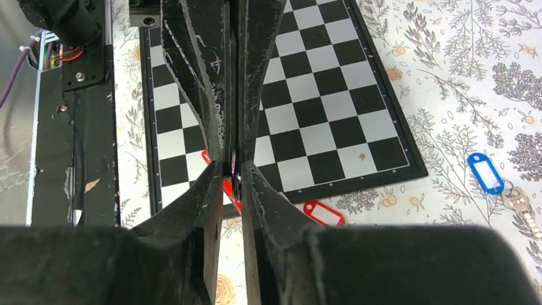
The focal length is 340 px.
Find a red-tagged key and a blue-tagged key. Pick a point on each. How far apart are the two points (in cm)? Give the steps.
Red-tagged key: pixel (322, 212), depth ≈ 39.0 cm
Blue-tagged key: pixel (486, 171), depth ≈ 37.6 cm
Difference across the image ≈ 18.6 cm
Depth difference = 39.0 - 37.6 = 1.4 cm
Total distance = sqrt(difference across the image^2 + depth difference^2) = sqrt(18.6^2 + 1.4^2) = 18.7 cm
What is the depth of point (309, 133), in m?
0.409
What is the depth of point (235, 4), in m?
0.132
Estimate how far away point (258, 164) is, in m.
0.406
